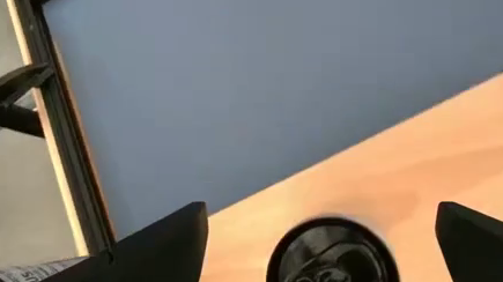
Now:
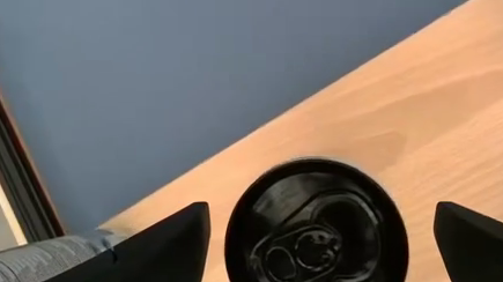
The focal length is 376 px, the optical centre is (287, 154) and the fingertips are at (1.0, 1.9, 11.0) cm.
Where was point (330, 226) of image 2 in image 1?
[344, 267]
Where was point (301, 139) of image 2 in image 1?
[325, 190]
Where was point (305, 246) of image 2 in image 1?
[325, 280]
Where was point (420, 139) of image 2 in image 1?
[430, 198]
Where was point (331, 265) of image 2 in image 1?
out of view
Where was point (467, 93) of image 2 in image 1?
[476, 162]
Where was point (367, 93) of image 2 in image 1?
[387, 154]
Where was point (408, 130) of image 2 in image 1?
[420, 189]
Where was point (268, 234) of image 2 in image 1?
[300, 267]
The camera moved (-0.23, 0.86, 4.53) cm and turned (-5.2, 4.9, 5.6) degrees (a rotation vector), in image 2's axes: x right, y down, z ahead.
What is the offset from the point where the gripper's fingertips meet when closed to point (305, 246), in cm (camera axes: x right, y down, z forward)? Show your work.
In image 1: (325, 280)
Lens distortion: small
With the camera's turn undone = (325, 280) rotated by (5.2, -4.9, -5.6) degrees = (302, 240)
Disparity in y = 240 - 246 = -6 px, too small to triangulate
Depth by eye ≈ 11.9 cm
Right of the camera = (x - centre x) × depth / focal length = (305 - 287) × 11.9 / 376 = 0.6 cm
Down from the camera = (y - centre y) × depth / focal length = (246 - 154) × 11.9 / 376 = 2.9 cm
From the fingertips = (right, down, depth) - fingertips = (0.6, 2.9, 11.9) - (1.0, 1.9, 11.0) = (-0.4, 1.0, 0.9) cm
Would closing now pinch that exact spot? maybe
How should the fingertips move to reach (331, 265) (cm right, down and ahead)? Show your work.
In image 1: out of view, so can't triangulate
Depth by eye ≈ 11.8 cm
Right of the camera = (x - centre x) × depth / focal length = (331 - 287) × 11.8 / 376 = 1.4 cm
Down from the camera = (y - centre y) × depth / focal length = (265 - 154) × 11.8 / 376 = 3.5 cm
From the fingertips = (right, down, depth) - fingertips = (1.4, 3.5, 11.8) - (1.0, 1.9, 11.0) = (0.4, 1.6, 0.8) cm
Would closing now pinch that exact spot? maybe
